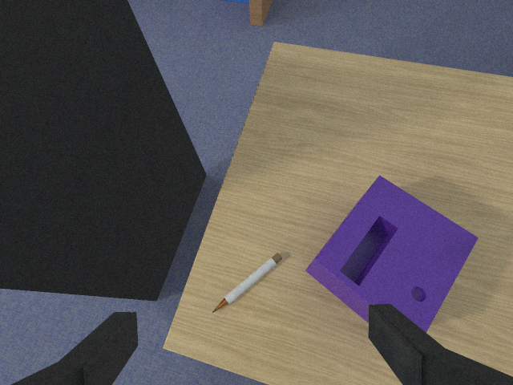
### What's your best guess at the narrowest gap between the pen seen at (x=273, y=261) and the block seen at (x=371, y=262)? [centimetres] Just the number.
3.1

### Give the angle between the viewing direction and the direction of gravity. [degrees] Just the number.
24

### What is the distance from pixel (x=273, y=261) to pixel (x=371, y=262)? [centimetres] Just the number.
11.0

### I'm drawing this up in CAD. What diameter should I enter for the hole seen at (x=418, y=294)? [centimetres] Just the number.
1.3

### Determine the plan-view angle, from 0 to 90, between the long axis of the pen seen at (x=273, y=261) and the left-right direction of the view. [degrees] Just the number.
39

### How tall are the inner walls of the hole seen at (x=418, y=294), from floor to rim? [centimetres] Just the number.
0.5

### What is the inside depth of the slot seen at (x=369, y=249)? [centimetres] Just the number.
3.0

